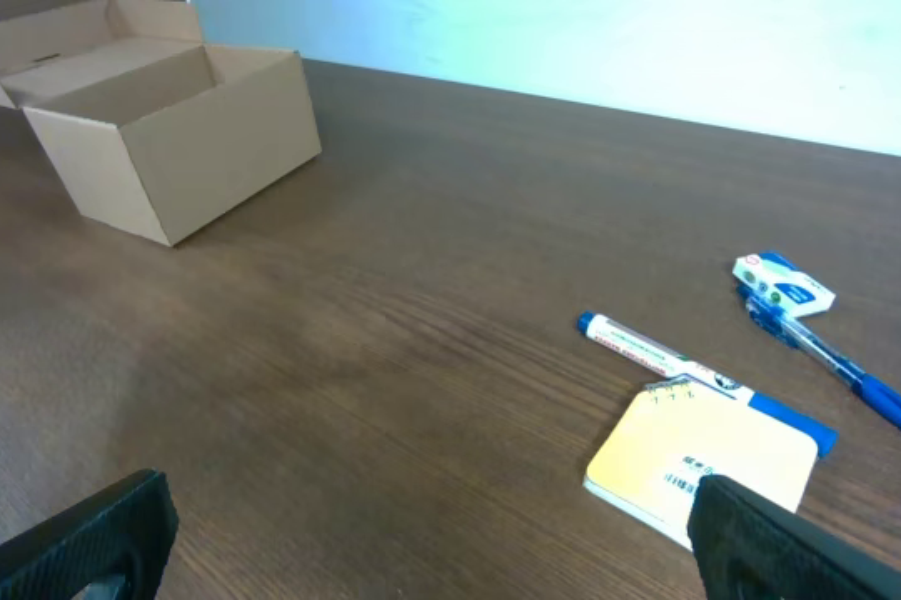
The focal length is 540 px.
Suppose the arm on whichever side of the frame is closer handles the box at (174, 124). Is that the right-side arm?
no
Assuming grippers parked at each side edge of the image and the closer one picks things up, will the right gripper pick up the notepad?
yes
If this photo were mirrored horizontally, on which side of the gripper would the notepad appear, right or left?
left
